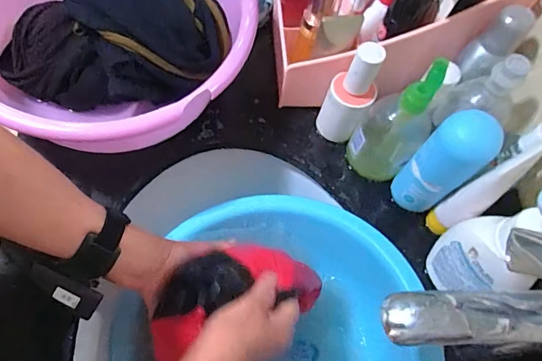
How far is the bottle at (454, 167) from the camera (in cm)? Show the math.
Endpoints: (492, 116), (401, 207)
Actual size: about 13.4 cm
Size in the image = sqrt((492 - 401)^2 + (207 - 116)^2) = 129 px
Focal length: about 410 px
Depth = focal length * actual size / size in the image = 410 * 13.4 / 129 = 42.6 cm
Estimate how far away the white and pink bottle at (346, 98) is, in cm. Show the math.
Endpoints: (382, 45), (324, 138)
Actual size: about 12.3 cm
Size in the image = sqrt((382 - 324)^2 + (138 - 45)^2) = 110 px
Depth = focal length * actual size / size in the image = 410 * 12.3 / 110 = 45.8 cm
